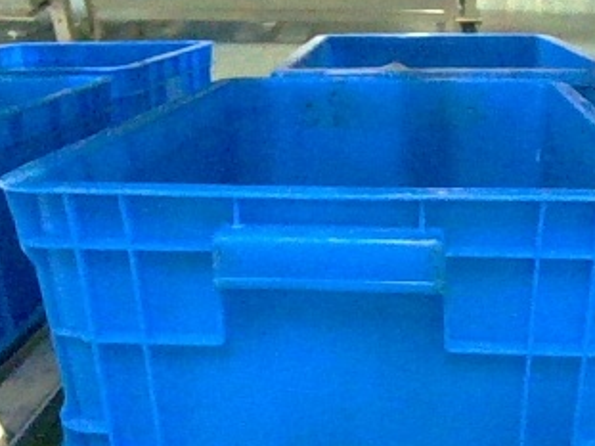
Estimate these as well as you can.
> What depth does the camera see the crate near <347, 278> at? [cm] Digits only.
33.9
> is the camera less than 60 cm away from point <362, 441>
yes
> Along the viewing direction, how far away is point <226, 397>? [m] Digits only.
0.388
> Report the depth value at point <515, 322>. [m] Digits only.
0.349
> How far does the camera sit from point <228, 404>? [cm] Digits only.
39.0
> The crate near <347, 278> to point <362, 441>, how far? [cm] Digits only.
10.0
